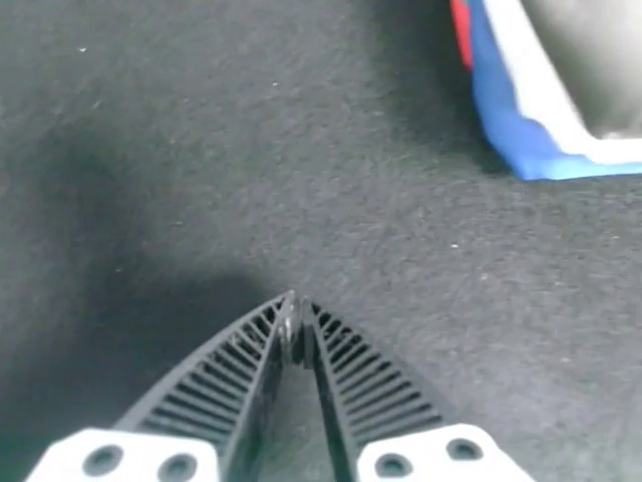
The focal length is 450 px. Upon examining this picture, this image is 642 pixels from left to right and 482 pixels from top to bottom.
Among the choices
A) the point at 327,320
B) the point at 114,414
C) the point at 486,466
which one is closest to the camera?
the point at 486,466

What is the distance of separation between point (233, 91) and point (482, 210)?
11.2 centimetres

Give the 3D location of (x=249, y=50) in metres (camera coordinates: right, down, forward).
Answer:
(-0.029, -0.080, 0.199)

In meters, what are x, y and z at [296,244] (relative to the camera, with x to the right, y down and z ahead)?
(-0.007, 0.004, 0.172)

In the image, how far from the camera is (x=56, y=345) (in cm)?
16.5

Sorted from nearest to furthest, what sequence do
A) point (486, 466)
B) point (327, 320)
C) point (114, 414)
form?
point (486, 466), point (327, 320), point (114, 414)

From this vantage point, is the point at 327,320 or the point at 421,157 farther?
the point at 421,157

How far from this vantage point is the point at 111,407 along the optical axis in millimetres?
157

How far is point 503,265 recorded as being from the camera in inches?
6.46

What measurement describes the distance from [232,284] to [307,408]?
5.1 centimetres

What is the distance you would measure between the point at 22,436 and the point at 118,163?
0.345 feet

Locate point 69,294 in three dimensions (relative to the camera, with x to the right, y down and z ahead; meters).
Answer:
(-0.092, 0.022, 0.171)

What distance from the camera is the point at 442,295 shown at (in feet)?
0.532

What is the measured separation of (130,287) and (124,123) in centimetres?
7.1

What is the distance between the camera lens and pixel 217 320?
6.47 inches

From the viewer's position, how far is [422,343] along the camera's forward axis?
158 millimetres

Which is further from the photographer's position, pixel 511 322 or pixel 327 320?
pixel 511 322

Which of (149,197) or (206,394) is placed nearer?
(206,394)

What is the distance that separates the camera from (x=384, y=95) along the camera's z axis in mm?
188

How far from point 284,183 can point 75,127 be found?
0.093 metres

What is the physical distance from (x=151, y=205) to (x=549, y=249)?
5.92 inches

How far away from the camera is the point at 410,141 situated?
181 millimetres

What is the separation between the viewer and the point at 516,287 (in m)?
0.162
